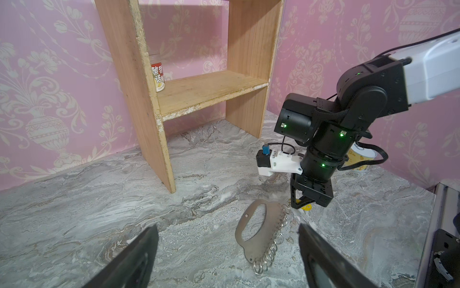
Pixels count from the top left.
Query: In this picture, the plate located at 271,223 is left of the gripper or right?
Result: Hmm, right.
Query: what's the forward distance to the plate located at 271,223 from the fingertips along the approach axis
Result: About 20 centimeters, forward only.
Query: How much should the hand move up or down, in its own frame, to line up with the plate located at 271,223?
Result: Shift 25 centimeters down.
